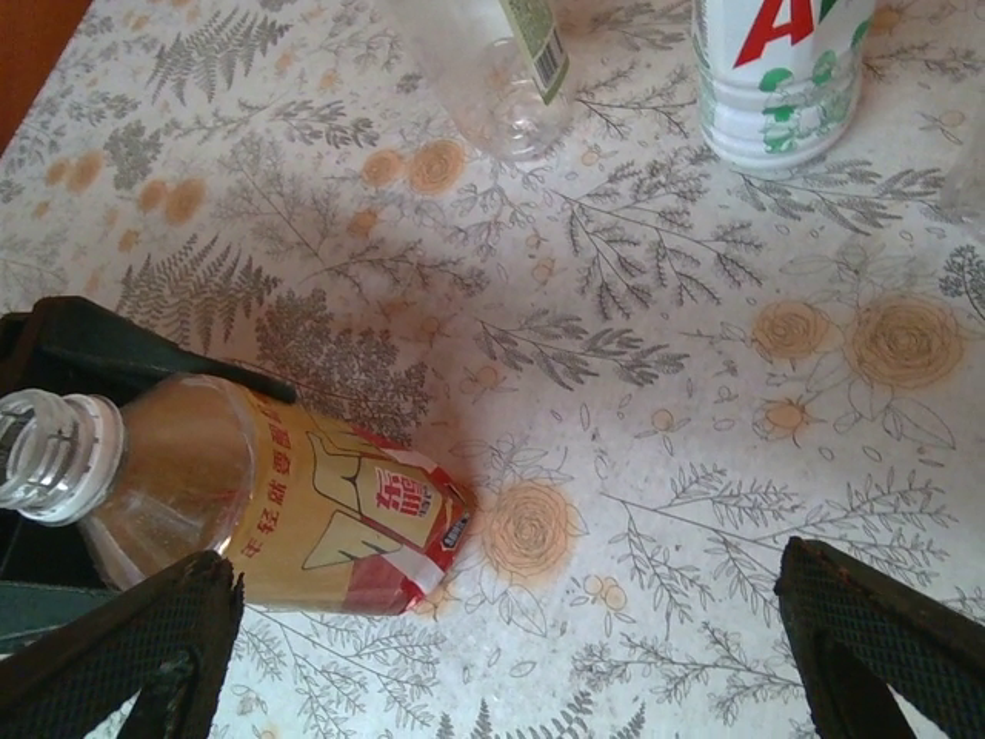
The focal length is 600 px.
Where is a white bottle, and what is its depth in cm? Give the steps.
Location: (777, 60)
Endpoints: (699, 84), (859, 84)
Size in the image = 859 - 699 = 160 px
Actual size ≈ 6.3 cm
Depth = focal length × actual size / size in the image = 600 × 6.3 / 160 = 23.6 cm
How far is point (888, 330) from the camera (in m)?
0.24
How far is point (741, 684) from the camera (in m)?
0.22
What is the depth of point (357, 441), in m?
0.22
